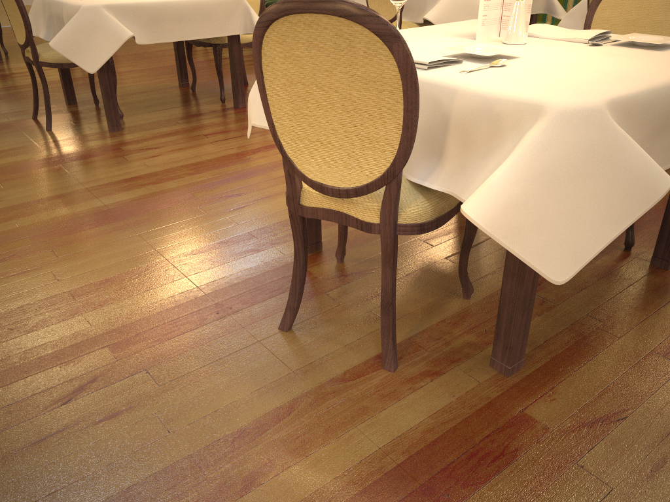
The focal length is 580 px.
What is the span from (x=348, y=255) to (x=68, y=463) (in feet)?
3.91

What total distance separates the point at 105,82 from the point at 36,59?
46 centimetres

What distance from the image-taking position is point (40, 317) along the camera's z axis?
1860 millimetres

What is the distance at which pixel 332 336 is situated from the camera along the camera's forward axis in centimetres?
175

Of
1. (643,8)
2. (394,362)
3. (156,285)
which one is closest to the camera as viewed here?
(394,362)

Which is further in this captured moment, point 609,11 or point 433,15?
point 433,15

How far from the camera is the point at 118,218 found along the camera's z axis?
8.28 feet

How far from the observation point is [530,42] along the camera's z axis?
1.90m

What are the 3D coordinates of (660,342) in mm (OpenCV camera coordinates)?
(958, 269, 1708)

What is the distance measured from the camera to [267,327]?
5.90 feet

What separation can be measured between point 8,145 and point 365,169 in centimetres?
293

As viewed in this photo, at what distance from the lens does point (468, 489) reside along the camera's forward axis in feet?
4.13

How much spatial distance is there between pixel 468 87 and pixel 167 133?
2690 millimetres

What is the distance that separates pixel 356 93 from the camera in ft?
4.31

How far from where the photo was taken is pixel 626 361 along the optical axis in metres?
1.63

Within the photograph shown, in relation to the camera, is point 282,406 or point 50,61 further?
point 50,61

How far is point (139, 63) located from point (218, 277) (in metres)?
4.54

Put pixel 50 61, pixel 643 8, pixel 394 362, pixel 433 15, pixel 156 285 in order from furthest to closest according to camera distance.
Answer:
pixel 433 15 → pixel 50 61 → pixel 643 8 → pixel 156 285 → pixel 394 362

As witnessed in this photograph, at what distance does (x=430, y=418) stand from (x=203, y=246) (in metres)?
1.21

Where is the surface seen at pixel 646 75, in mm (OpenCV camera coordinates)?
(761, -429, 1415)

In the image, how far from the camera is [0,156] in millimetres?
3290

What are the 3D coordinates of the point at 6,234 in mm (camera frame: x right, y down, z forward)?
(-1354, -66, 2395)

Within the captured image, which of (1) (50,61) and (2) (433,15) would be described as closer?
(1) (50,61)
